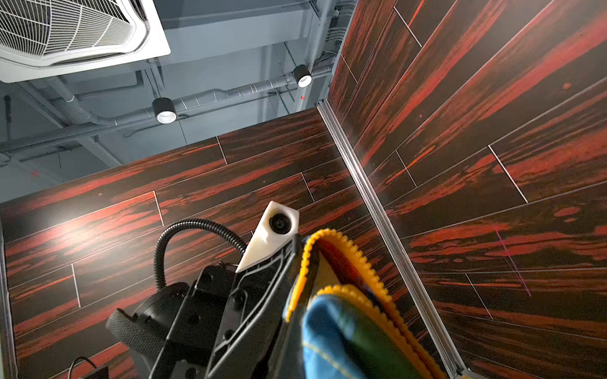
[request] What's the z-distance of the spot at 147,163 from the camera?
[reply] about 31.2 inches
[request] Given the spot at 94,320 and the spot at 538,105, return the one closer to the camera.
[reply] the spot at 538,105
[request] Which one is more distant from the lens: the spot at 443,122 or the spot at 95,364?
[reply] the spot at 95,364
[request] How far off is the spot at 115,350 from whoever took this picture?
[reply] about 25.3 inches
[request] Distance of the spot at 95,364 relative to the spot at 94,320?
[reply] about 3.6 inches
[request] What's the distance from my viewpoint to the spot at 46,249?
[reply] about 26.7 inches
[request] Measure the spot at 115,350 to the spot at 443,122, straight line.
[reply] about 36.9 inches
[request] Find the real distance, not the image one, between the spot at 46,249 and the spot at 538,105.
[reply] about 44.2 inches
